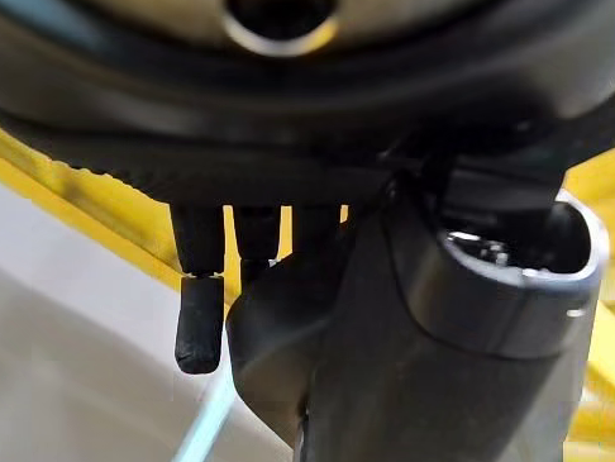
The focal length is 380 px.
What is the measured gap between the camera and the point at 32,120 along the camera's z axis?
6.2cm

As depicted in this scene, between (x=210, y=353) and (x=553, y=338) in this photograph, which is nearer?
(x=553, y=338)

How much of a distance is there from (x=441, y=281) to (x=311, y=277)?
3.6 centimetres

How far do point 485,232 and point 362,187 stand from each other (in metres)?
0.023

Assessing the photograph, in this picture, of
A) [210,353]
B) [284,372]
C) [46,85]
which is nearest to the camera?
[46,85]

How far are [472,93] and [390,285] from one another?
0.105ft

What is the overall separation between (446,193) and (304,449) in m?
0.073

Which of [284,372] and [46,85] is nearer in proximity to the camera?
[46,85]

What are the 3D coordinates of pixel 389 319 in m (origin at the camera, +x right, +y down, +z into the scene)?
(0.015, 0.016, 0.069)

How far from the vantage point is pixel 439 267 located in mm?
62

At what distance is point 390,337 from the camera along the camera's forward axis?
0.226ft

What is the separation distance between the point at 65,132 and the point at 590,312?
0.091 m

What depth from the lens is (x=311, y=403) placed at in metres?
0.089

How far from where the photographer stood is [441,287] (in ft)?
0.205

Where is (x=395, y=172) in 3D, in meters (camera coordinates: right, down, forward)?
(0.015, -0.010, 0.068)

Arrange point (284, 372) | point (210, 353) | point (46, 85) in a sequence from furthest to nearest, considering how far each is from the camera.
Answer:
point (210, 353), point (284, 372), point (46, 85)

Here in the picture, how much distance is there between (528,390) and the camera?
0.065 meters

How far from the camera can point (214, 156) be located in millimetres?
62

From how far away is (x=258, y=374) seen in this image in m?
0.096

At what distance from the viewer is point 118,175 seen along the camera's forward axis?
0.075 metres

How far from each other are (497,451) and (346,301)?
39 millimetres

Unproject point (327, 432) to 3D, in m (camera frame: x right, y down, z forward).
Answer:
(0.004, 0.046, 0.083)
